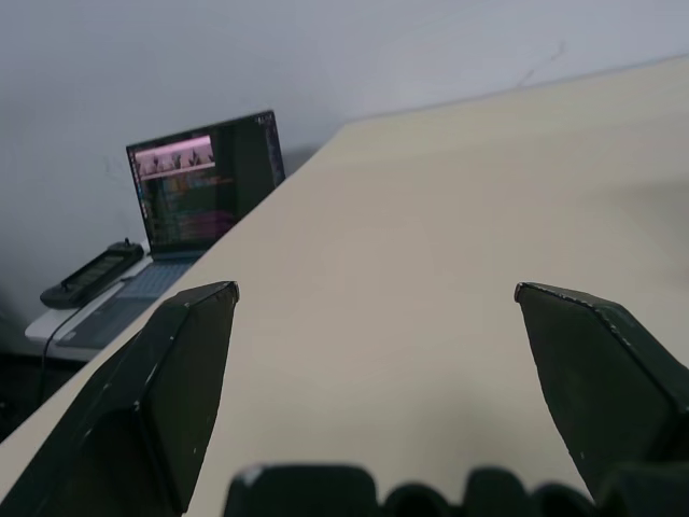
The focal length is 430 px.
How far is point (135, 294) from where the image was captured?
709 millimetres

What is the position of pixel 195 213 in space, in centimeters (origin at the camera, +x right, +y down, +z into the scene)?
(-27.8, -9.0, 79.4)

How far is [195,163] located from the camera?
2.516 ft

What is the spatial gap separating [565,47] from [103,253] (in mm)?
887

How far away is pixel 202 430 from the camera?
0.079 m

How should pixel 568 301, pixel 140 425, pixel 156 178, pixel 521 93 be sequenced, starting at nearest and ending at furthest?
pixel 140 425
pixel 568 301
pixel 521 93
pixel 156 178

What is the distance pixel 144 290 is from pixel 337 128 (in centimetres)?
43.3

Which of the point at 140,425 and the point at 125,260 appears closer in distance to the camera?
the point at 140,425

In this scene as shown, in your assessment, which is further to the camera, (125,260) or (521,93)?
(125,260)

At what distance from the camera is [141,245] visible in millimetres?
907

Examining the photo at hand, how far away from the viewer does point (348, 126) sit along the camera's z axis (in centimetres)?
72.9

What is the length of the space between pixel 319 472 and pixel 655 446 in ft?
0.161

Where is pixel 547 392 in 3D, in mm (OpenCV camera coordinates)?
(43, 28, 89)

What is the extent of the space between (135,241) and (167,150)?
0.322 meters

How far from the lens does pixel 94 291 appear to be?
74.0 cm

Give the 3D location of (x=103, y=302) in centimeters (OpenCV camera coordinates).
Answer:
(-40.9, 6.9, 72.0)

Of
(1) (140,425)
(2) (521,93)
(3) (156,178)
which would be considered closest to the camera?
(1) (140,425)

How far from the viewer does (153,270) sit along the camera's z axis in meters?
0.775

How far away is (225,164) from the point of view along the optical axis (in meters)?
0.754

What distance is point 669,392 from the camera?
0.060m

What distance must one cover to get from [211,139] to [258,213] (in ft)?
1.185
